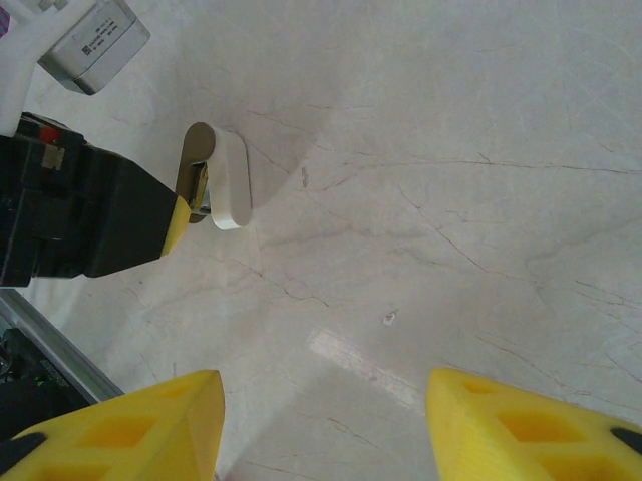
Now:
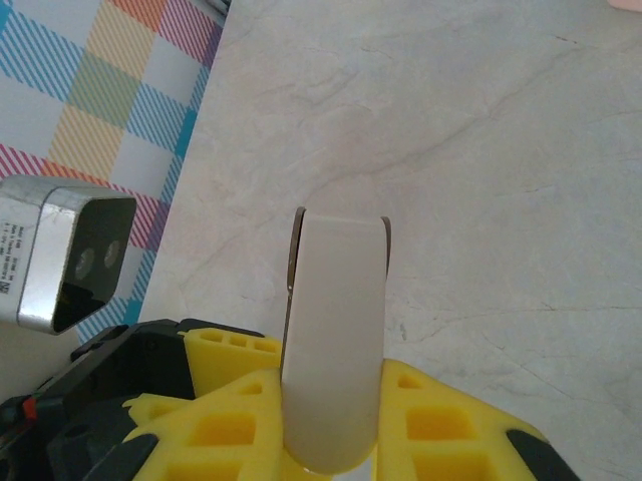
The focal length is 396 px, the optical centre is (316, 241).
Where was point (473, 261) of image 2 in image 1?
[406, 90]
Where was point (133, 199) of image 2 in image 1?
moved
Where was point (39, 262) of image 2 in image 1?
moved
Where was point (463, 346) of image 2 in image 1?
[374, 200]
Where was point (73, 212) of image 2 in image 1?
moved
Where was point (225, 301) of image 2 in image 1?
[96, 123]
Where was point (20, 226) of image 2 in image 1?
moved
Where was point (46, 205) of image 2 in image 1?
moved
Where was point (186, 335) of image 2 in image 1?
moved
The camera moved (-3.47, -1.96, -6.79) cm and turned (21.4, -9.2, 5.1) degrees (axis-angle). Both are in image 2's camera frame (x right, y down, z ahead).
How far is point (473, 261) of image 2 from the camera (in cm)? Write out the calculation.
Same point in image 1: (406, 90)
Lens distortion: small
With the camera's turn undone = (406, 90) rotated by (-21.4, 9.2, -5.1) degrees = (460, 232)
Parallax in y = 232 − 261 = -29 px
Pixels from centre = 232 − 241 = -9 px
Depth = (focal length × move down − pixels from centre × move ahead) / parallax = (396 × (-1.96) − (-9) × (-6.79)) / (-29) = (-776.16 − 61.11) / (-29) = -837.27 / (-29) = 28.9 cm
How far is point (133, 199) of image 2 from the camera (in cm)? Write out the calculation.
Same point in image 1: it moved, so can't triangulate
Estimated depth ≈ 14.3 cm
